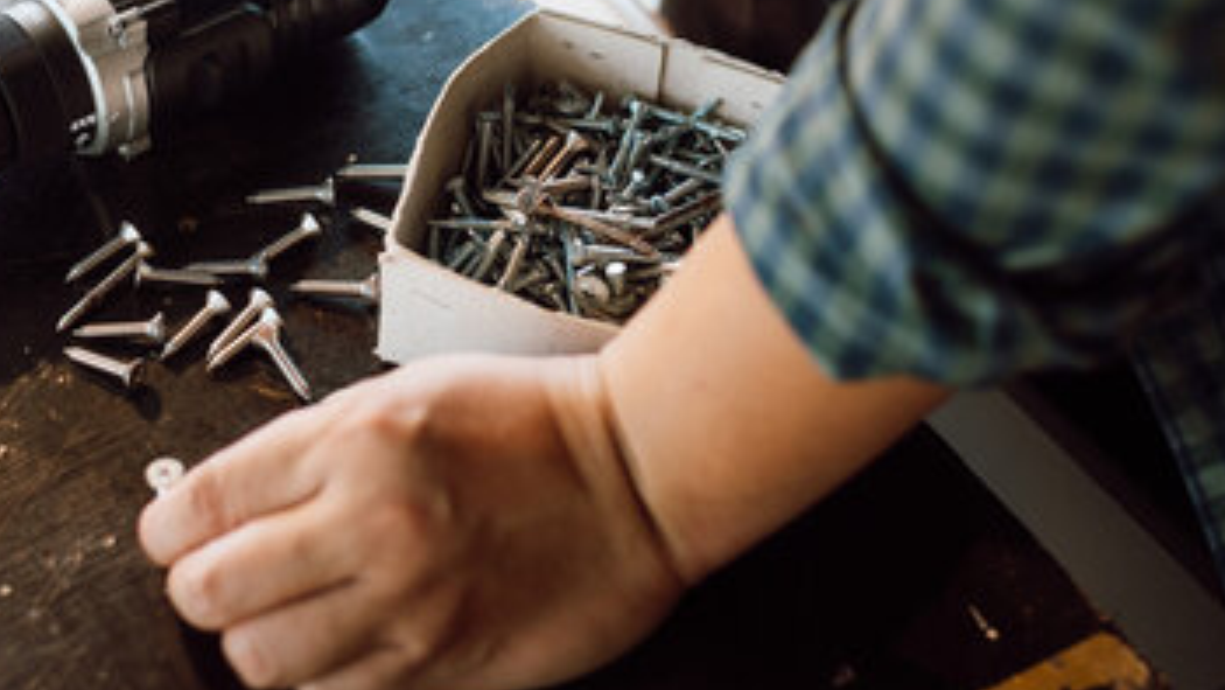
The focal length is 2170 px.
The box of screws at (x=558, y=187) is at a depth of 24.0in.
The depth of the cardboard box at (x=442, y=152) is 24.1in.
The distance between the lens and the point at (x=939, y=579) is 22.1in.
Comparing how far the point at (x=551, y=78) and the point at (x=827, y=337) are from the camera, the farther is the point at (x=551, y=78).
